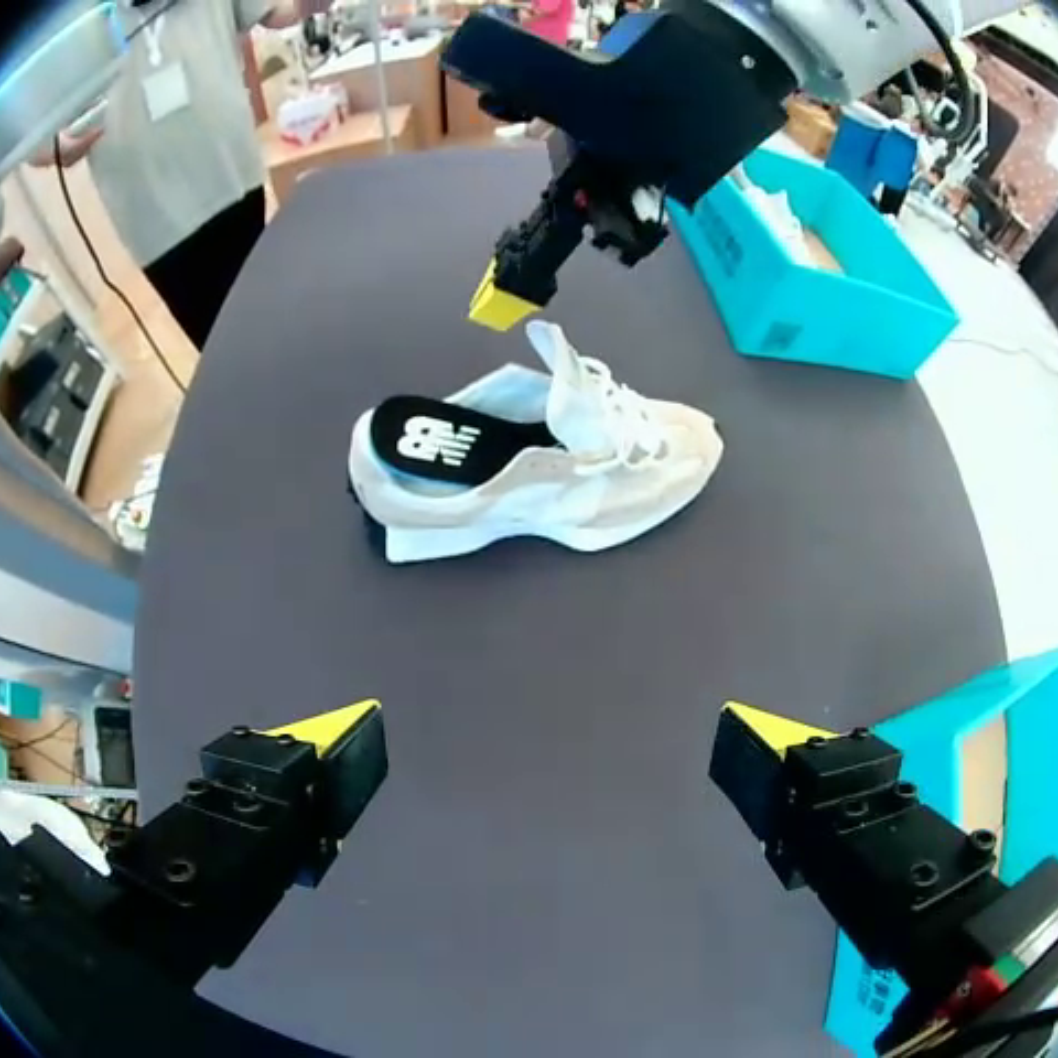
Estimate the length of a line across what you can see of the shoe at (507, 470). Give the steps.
Actual span ≈ 21.6 cm
Opposite edges: (386, 537), (643, 397)
Span in the image = sqrt((643 - 386)^2 + (537 - 397)^2) = 293 px
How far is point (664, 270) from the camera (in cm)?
50.7
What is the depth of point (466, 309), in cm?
45.6
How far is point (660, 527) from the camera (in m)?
0.38
